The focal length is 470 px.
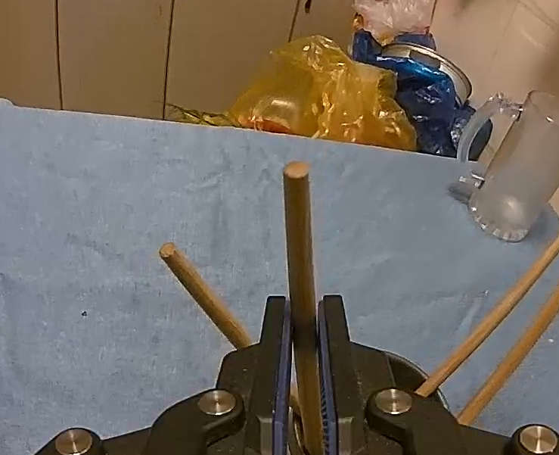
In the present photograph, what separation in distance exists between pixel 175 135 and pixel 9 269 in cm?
22.5

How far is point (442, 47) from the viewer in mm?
1073

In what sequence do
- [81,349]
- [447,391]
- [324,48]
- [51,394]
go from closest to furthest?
[51,394] < [81,349] < [447,391] < [324,48]

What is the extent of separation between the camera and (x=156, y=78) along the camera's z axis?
4.607 feet

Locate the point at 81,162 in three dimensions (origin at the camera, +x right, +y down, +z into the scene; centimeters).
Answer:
(-19.2, -6.0, 41.7)

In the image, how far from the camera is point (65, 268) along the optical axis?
33.7cm

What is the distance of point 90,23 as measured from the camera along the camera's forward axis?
123.3 cm

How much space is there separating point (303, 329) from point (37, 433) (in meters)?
0.232

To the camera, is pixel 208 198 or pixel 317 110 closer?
pixel 208 198

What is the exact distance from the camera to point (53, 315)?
30.7 centimetres

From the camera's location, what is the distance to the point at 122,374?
291 millimetres

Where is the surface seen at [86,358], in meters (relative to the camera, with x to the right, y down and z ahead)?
(-0.133, 0.091, 0.293)

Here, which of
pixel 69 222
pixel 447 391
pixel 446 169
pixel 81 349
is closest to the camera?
pixel 81 349

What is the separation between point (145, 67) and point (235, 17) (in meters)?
0.333

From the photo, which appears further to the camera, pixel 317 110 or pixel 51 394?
pixel 317 110

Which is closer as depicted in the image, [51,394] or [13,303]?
[51,394]

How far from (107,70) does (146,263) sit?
48.00 inches

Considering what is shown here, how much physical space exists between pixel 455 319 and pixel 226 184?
24.5cm

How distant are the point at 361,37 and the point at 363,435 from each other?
3.355ft

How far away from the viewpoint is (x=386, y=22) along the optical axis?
1.071m

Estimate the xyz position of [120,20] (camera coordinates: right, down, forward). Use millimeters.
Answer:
(-486, -609, 1242)

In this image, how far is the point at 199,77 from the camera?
1.412m

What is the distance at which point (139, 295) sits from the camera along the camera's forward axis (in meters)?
0.337
